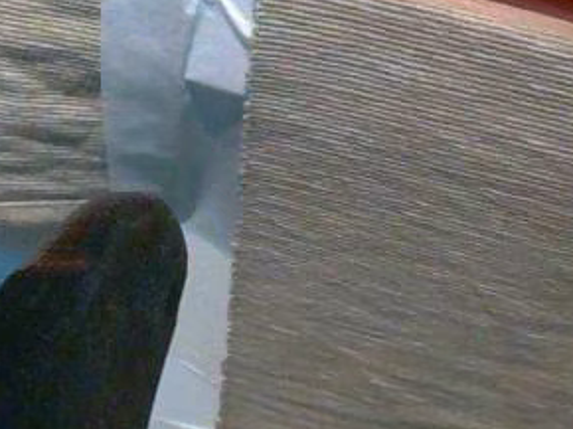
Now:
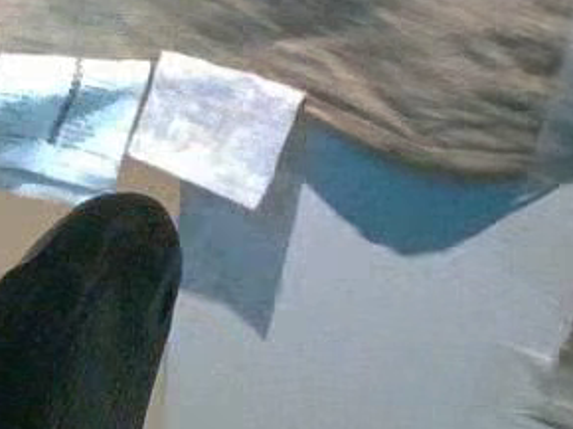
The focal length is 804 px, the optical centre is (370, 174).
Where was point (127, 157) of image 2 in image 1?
out of view
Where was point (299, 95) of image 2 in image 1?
out of view
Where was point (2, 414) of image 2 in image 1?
on the gripper
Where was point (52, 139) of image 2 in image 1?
out of view
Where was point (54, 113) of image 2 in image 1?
out of view
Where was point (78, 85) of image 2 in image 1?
out of view
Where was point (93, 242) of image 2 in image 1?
on the gripper
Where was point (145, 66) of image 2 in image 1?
out of view
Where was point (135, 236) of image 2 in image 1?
on the gripper
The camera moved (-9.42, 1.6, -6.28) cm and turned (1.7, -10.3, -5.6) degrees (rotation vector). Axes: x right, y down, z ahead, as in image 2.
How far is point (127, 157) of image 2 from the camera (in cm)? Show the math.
Match in image 1: out of view, so can't triangulate
Depth by eye ~ 34.4 cm
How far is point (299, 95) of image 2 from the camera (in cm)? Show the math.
Match in image 1: out of view, so can't triangulate
Depth by eye ~ 32.2 cm
